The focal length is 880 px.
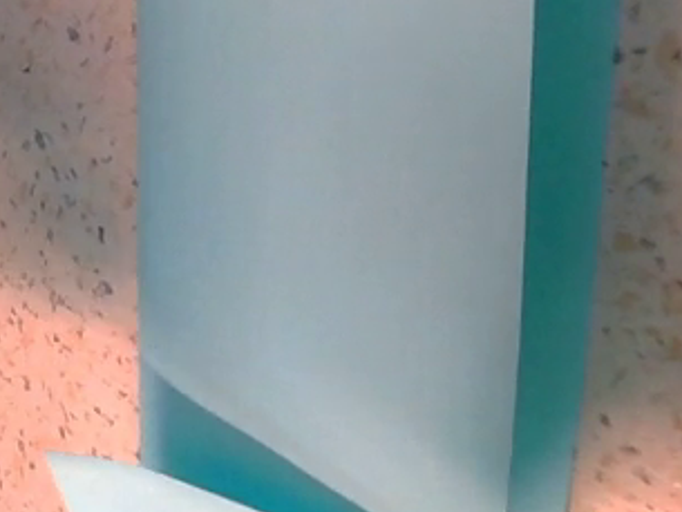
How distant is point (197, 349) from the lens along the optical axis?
16.5 centimetres

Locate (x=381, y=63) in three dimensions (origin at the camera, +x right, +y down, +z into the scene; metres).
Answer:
(0.006, -0.028, 0.129)

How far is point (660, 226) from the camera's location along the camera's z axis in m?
0.11

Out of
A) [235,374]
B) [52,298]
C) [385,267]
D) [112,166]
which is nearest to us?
[385,267]

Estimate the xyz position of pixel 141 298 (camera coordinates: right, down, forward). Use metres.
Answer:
(-0.041, 0.009, 0.177)

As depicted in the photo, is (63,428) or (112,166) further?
(63,428)

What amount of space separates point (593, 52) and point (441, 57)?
0.81 inches

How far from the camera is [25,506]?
0.22 metres

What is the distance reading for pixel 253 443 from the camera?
157 millimetres

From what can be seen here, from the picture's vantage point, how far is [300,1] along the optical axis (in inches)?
5.41

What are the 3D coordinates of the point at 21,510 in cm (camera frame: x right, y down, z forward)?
(-8.3, 6.6, 22.3)

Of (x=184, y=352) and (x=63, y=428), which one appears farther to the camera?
(x=63, y=428)

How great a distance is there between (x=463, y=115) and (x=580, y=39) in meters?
0.02

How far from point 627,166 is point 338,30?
0.158 feet

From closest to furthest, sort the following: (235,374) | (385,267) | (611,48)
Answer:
(611,48)
(385,267)
(235,374)

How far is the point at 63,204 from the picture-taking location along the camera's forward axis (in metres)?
0.19

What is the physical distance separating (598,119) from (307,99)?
4.7 centimetres

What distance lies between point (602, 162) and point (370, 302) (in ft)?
0.14

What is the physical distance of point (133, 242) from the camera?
0.18 m

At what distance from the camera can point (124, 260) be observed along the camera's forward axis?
0.596 ft

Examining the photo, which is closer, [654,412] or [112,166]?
[654,412]

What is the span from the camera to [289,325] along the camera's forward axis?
148 mm

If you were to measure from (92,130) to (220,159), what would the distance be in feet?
0.14
